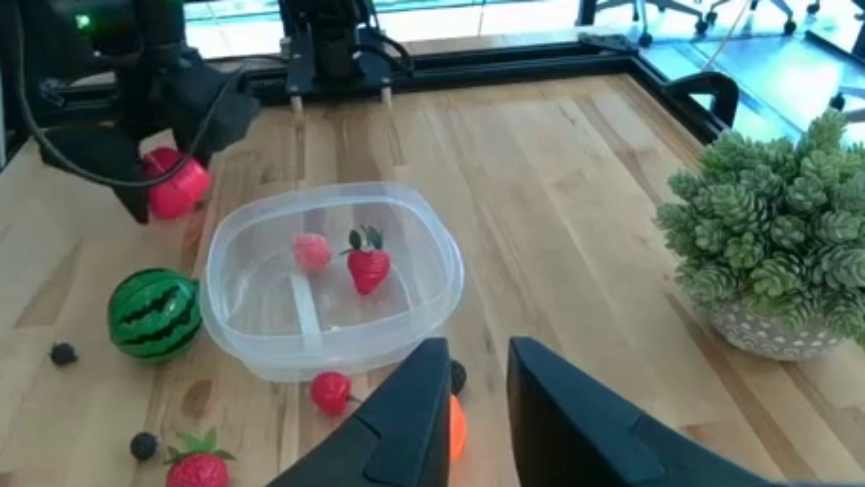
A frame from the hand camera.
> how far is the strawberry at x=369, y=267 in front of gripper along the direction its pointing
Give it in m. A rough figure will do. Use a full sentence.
The approach depth from the fingertips to the strawberry at x=369, y=267 is about 0.32 m.
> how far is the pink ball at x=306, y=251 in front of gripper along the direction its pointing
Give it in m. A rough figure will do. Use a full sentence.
The approach depth from the fingertips to the pink ball at x=306, y=251 is about 0.35 m.
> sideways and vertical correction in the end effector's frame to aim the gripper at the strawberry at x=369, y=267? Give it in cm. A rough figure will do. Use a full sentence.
In the tool frame, pointing the fingers straight at the strawberry at x=369, y=267 calls for a shift of 5 cm to the left and 11 cm down.
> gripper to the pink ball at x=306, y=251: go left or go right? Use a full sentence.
Aligning the TCP with the pink ball at x=306, y=251 requires a shift to the left.
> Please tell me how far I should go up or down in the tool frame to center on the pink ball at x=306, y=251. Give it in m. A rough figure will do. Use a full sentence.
The up/down offset of the pink ball at x=306, y=251 from the tool axis, in the end effector's frame, is 0.11 m down.
